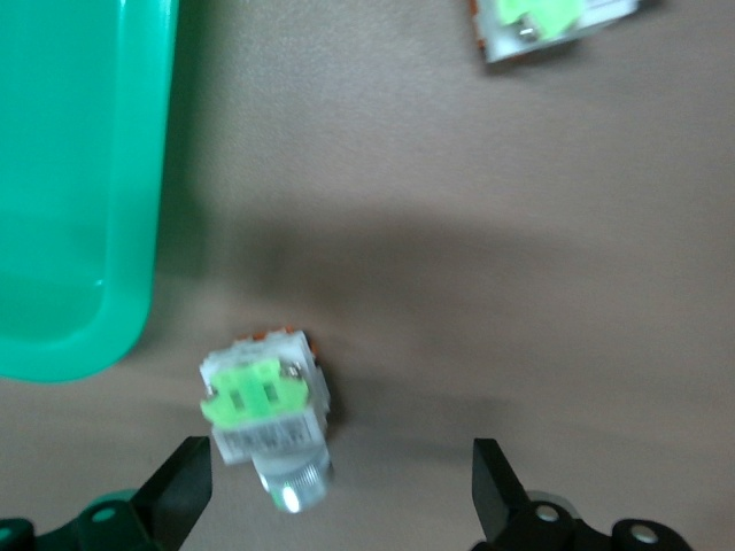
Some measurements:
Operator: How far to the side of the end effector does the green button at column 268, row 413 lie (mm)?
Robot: Looks like 25 millimeters to the left.
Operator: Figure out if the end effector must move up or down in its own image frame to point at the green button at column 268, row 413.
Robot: Camera frame says up.
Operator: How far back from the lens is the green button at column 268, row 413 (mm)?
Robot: The green button at column 268, row 413 sits about 153 millimeters away.
